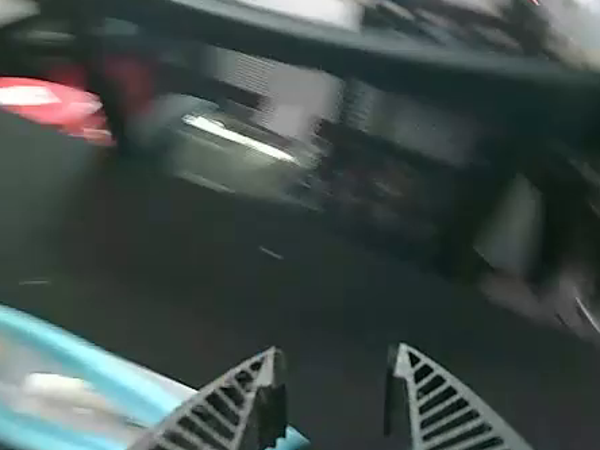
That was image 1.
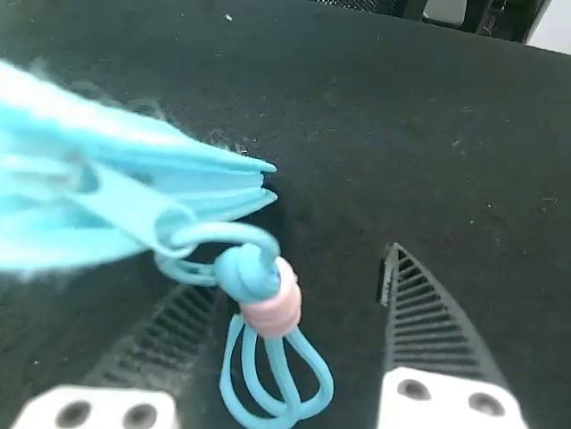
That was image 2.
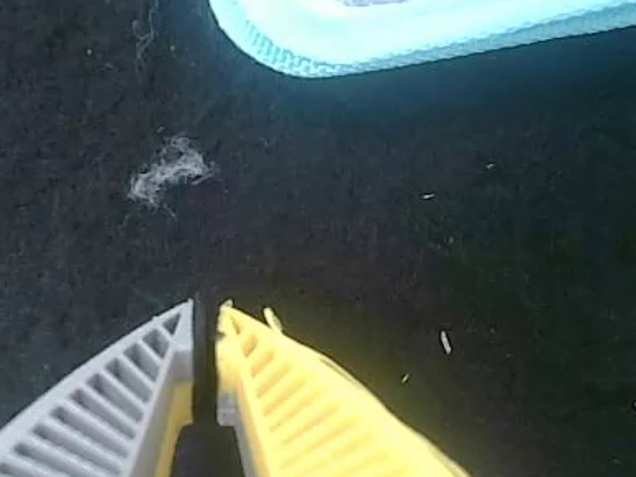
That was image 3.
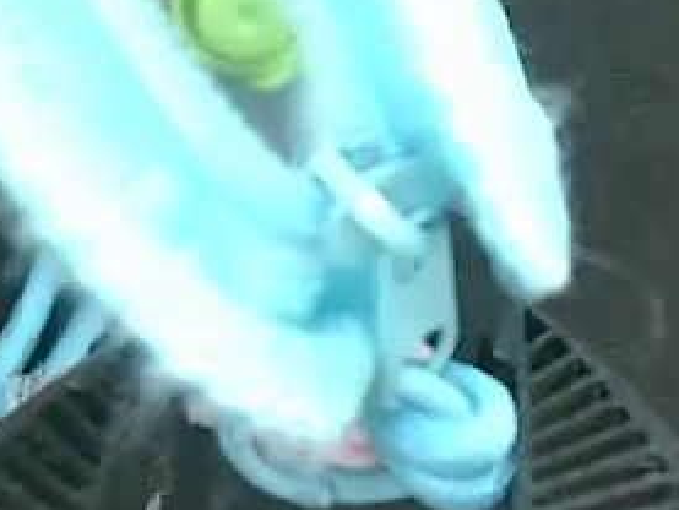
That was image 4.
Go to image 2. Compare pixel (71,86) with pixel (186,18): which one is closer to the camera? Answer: pixel (71,86)
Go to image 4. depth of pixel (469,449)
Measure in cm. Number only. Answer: 12.2
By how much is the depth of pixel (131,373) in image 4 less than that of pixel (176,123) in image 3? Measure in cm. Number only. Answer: 2.8
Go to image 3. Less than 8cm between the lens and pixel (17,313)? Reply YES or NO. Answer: NO
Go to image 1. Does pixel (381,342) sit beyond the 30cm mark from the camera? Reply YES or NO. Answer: YES
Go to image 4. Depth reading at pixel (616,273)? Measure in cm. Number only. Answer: 26.8
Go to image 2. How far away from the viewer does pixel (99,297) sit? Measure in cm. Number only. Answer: 21.4
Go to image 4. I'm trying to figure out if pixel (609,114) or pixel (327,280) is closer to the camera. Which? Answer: pixel (327,280)
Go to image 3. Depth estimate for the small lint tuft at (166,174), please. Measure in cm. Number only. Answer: 14.9
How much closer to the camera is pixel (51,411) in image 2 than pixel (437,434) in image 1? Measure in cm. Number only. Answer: 2.2
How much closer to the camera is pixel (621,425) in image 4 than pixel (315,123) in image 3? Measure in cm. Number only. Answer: 4.0
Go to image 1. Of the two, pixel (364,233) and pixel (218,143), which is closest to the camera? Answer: pixel (364,233)
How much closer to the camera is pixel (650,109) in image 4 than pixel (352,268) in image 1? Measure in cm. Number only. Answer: 21.7
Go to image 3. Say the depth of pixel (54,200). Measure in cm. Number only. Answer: 14.5
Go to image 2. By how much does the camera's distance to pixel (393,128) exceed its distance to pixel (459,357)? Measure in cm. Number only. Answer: 20.0
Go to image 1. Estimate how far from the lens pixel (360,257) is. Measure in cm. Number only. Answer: 51.2
